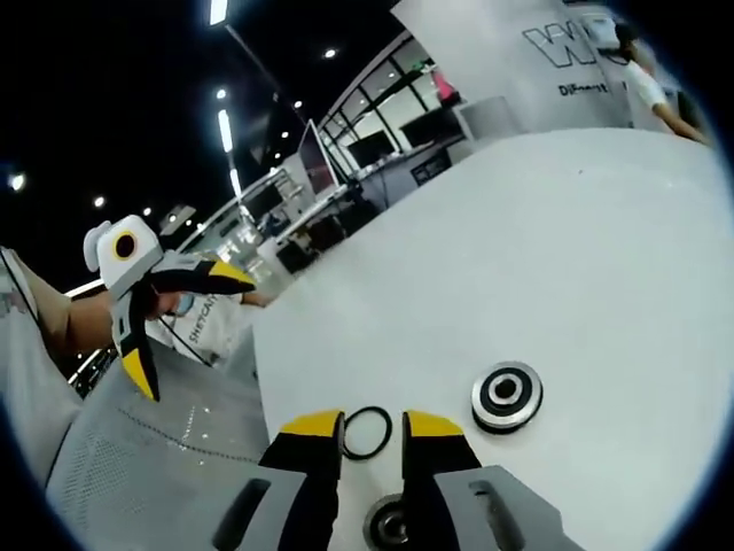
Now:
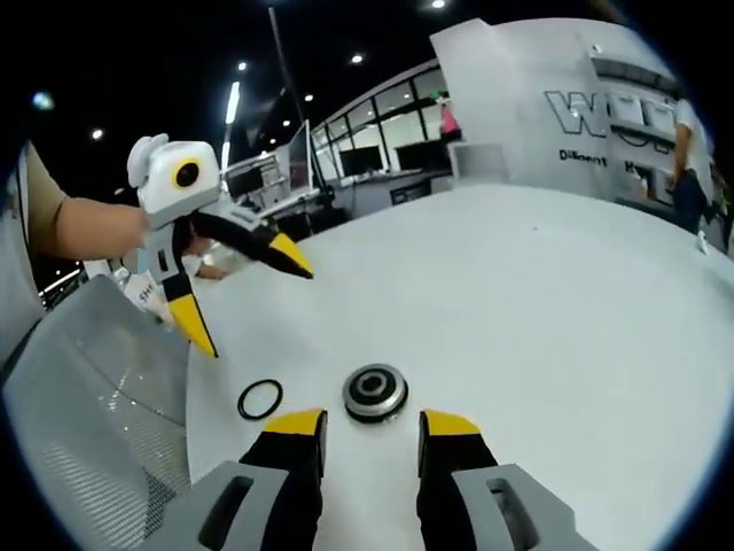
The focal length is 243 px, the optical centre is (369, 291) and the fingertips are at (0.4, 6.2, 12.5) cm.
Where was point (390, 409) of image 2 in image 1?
[528, 416]
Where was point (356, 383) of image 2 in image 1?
[487, 390]
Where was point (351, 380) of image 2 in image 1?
[480, 386]
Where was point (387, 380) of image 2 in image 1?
[522, 382]
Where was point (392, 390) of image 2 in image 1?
[529, 394]
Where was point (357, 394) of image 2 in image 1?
[489, 403]
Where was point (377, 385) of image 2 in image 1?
[512, 389]
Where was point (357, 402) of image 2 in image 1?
[490, 412]
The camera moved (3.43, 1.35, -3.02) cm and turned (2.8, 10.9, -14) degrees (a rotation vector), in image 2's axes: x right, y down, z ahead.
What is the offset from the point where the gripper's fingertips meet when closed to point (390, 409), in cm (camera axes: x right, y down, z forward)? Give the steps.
Same point in image 1: (528, 416)
Lens distortion: too large to triangulate
Depth ≈ 13.6 cm
Right of the camera ≈ 1.3 cm
Down from the camera ≈ 7.2 cm
Offset = (right, down, depth) − fingertips = (1.3, 7.2, 13.6) − (0.4, 6.2, 12.5) = (0.9, 1.0, 1.1) cm
Would closing now pinch that exact spot? maybe
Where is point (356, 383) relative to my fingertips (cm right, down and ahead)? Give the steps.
Same point in image 1: (487, 390)
Lens distortion: too large to triangulate
Depth ≈ 15.4 cm
Right of the camera ≈ -0.9 cm
Down from the camera ≈ 6.1 cm
Offset = (right, down, depth) − fingertips = (-0.9, 6.1, 15.4) − (0.4, 6.2, 12.5) = (-1.3, -0.1, 2.9) cm
Would closing now pinch that exact spot? no
